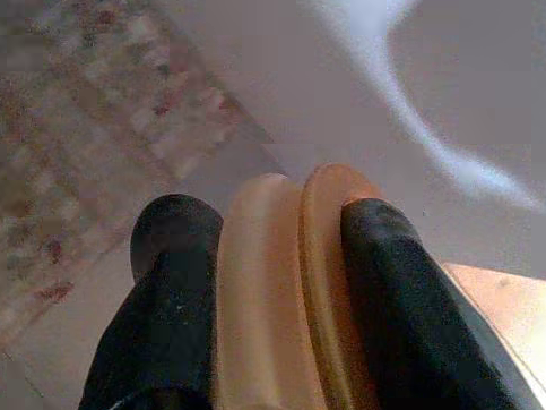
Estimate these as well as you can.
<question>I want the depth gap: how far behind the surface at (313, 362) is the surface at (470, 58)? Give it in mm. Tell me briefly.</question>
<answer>Roughly 125 mm.</answer>
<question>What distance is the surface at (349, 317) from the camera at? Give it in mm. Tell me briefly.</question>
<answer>Roughly 70 mm from the viewpoint.</answer>
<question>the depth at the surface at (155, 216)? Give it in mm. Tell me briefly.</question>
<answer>I'd say 90 mm.</answer>
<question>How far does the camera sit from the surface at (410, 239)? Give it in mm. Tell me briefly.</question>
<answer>That's 74 mm.</answer>
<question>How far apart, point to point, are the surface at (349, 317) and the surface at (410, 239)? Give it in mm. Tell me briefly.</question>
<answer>Approximately 16 mm.</answer>
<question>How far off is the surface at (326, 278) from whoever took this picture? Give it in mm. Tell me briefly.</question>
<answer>72 mm.</answer>
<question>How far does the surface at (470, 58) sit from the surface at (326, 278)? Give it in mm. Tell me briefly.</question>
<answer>Roughly 154 mm in a straight line.</answer>
